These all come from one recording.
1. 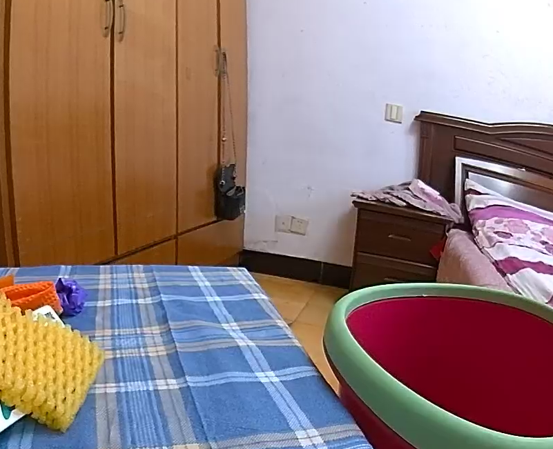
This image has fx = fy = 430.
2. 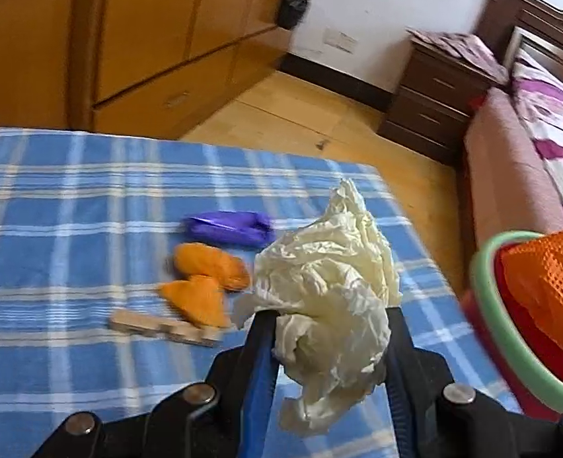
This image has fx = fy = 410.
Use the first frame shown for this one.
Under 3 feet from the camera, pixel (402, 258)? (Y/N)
N
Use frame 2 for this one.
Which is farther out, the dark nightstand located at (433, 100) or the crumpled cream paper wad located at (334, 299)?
It's the dark nightstand.
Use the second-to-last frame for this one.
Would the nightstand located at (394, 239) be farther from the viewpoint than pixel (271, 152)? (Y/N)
N
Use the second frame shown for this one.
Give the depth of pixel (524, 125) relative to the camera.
About 4.4 feet from the camera.
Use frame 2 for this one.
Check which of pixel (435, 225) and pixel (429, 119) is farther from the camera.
I'd go with pixel (429, 119).
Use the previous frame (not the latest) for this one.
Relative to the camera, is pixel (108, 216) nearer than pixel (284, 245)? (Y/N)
Y
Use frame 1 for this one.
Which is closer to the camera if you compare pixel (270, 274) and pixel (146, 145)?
Pixel (146, 145) is nearer.
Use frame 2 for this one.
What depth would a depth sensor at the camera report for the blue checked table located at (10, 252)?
Depth: 0.9 feet.
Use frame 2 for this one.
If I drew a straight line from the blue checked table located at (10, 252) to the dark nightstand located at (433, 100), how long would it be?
Just about 6.1 feet.
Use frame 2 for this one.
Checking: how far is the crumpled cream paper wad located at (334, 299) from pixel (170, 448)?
I get 0.2 feet.
